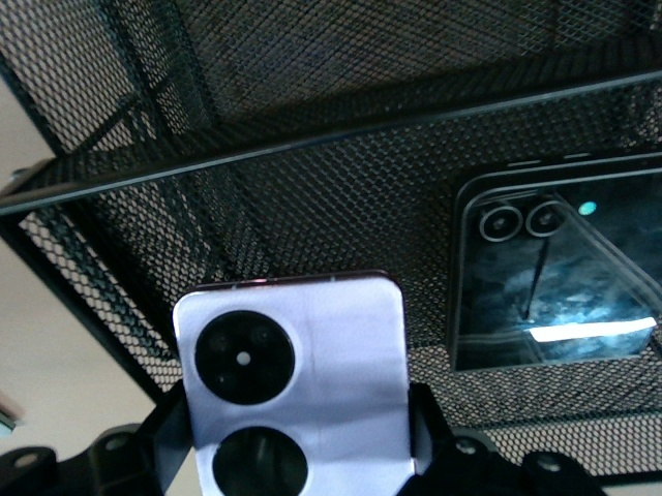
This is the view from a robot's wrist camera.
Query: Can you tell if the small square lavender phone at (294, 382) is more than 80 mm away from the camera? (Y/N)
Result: Y
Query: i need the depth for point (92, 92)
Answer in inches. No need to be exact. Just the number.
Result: 6
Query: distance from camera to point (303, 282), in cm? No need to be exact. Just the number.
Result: 13
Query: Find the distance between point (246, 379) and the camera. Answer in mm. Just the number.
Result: 130
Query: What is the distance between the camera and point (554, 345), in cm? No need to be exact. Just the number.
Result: 16
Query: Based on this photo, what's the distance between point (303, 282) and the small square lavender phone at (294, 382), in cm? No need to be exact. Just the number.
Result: 3
